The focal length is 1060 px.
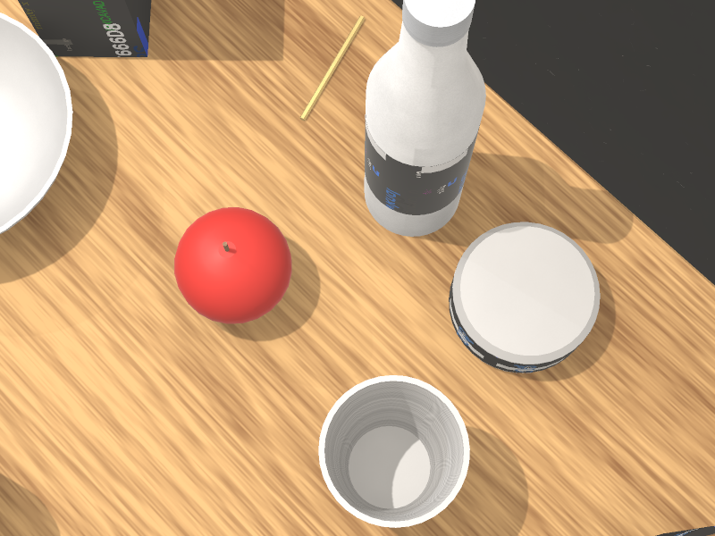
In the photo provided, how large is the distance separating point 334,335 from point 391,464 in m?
0.084

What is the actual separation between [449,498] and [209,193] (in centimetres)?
25.2

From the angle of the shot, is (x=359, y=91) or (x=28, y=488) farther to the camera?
(x=359, y=91)

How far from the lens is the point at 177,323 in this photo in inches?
25.10

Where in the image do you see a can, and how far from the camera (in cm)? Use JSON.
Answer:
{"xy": [524, 297], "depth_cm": 60.6}

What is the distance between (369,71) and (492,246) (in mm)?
152

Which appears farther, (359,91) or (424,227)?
(359,91)

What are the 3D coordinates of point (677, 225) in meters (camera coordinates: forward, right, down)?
(1.306, 0.393, -0.052)

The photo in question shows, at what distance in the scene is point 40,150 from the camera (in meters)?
0.658

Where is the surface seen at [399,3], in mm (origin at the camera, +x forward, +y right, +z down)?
(1446, 58, -361)

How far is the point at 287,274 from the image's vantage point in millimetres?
606

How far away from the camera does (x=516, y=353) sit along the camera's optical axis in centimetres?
59.7

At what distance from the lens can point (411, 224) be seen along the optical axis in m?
0.631

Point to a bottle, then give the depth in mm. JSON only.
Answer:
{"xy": [422, 119], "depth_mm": 504}

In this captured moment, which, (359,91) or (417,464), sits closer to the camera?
(417,464)

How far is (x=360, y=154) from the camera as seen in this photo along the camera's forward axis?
2.194 ft

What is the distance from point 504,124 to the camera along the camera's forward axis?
0.674m

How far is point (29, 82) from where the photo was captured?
0.661 m

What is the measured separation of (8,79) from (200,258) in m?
0.193

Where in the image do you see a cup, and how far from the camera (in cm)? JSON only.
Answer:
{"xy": [394, 451], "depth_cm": 61.2}
